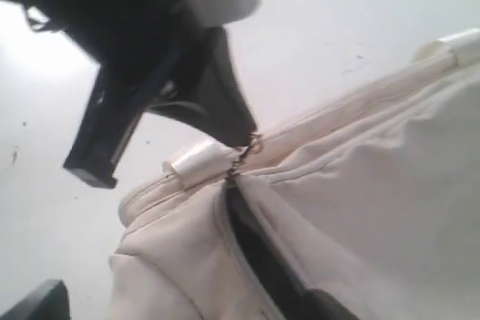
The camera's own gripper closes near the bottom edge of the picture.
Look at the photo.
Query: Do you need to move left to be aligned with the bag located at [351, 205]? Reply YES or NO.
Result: NO
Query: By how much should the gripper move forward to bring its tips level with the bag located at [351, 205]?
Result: 18.9 cm
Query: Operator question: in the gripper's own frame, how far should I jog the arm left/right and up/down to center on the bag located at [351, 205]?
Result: 11.6 cm to the right, 4.1 cm down
